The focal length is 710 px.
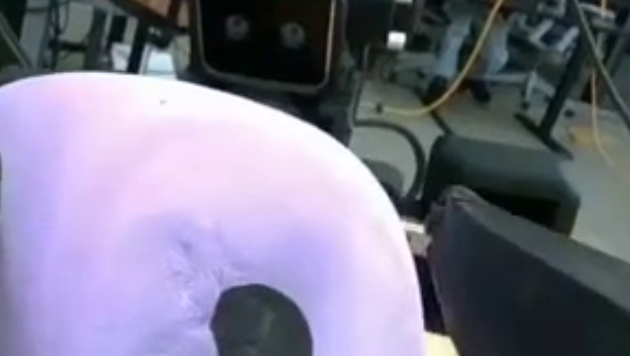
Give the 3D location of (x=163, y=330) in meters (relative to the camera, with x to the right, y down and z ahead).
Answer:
(-0.021, 0.021, 0.097)

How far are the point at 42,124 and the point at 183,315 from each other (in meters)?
0.035

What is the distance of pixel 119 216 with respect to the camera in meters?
0.097

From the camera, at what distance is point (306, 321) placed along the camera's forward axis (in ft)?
0.343

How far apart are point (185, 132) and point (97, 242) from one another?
2.0 cm

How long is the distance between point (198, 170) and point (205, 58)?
13.8cm

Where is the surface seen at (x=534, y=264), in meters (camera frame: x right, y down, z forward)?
(0.024, 0.010, 0.090)

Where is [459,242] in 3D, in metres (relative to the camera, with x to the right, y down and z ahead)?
(0.019, 0.009, 0.105)

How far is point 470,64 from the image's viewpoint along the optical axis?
4.093m

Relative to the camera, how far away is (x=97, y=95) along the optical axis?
0.338 ft

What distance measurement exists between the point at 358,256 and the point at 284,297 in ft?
0.042

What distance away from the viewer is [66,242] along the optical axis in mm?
95

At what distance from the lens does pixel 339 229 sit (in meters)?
0.107

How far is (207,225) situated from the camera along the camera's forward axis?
100 millimetres

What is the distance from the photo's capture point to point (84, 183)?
0.319 feet

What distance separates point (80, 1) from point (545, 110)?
3440 mm

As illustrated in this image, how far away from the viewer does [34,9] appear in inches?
58.32

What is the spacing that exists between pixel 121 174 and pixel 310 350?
0.118ft
